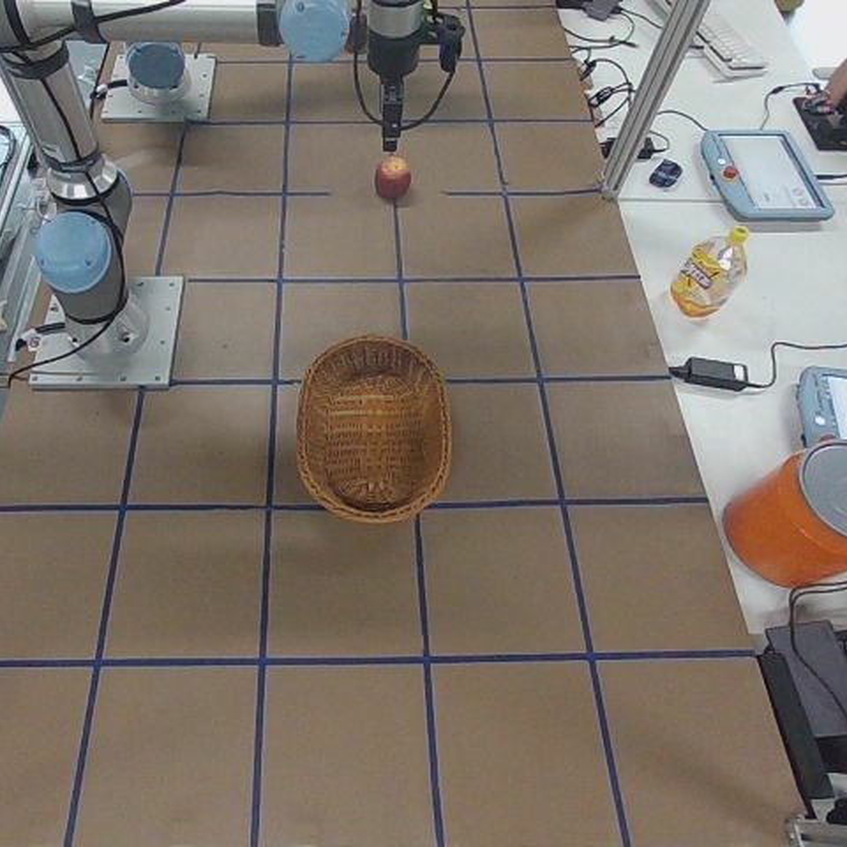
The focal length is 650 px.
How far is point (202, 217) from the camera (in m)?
1.387
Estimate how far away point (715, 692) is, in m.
0.918
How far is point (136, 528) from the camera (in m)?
1.049
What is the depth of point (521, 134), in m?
1.516
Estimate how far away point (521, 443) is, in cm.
111.8
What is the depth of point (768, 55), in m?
1.783
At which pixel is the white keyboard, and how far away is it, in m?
(733, 62), 1.717 m
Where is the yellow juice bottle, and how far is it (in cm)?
(715, 267), 124.9 cm
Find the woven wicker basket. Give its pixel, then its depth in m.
(374, 434), 1.106 m
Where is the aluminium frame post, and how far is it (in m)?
(667, 64), 1.138 m
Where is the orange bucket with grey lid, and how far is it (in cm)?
(814, 514), 92.0 cm
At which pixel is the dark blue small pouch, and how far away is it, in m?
(664, 177), 1.520 m
